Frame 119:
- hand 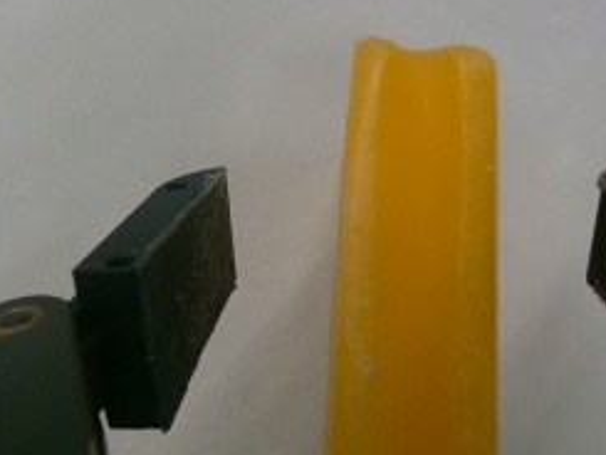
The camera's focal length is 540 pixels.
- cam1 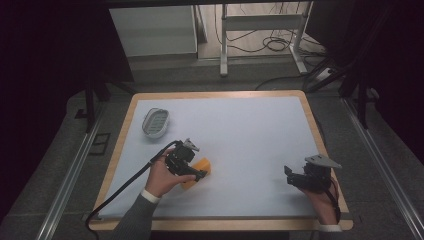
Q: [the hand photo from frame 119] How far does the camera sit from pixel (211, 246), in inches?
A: The camera is 4 inches from pixel (211, 246).
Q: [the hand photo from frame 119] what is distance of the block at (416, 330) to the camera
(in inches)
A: 4 inches from the camera.
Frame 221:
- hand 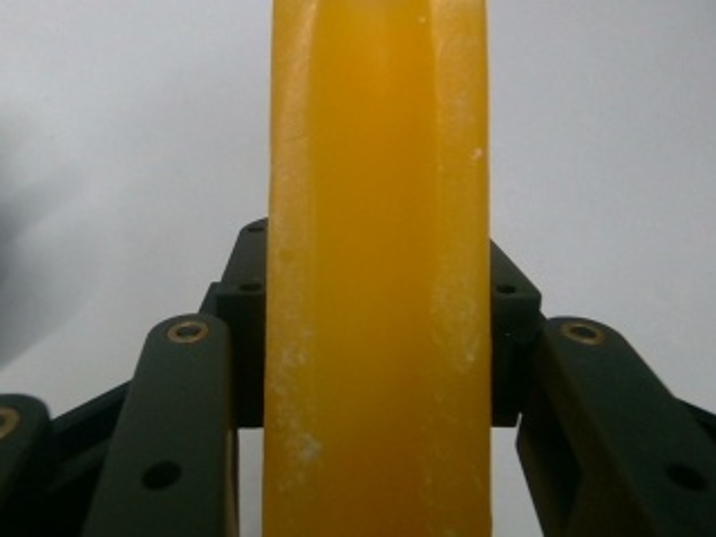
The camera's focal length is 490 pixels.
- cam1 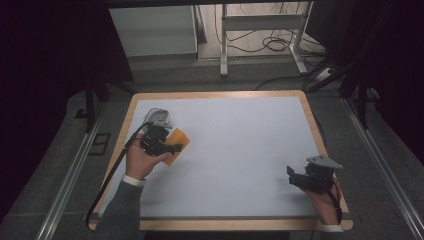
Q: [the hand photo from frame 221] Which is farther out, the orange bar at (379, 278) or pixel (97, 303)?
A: I'd go with pixel (97, 303).
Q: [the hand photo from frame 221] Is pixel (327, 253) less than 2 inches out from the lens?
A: no
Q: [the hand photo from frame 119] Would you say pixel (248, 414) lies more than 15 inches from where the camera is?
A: no
